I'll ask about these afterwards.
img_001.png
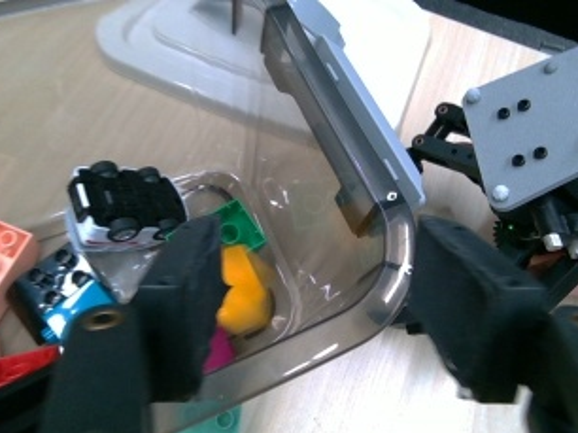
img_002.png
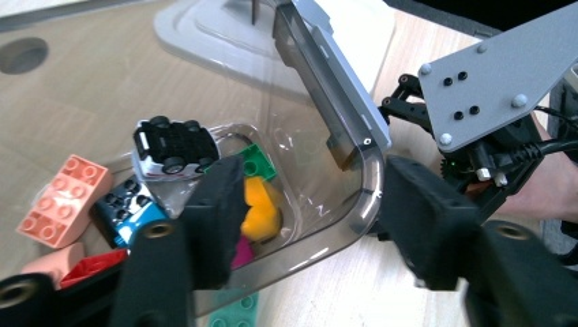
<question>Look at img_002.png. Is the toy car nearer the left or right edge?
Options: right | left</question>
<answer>left</answer>
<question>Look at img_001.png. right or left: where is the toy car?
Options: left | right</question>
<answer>left</answer>
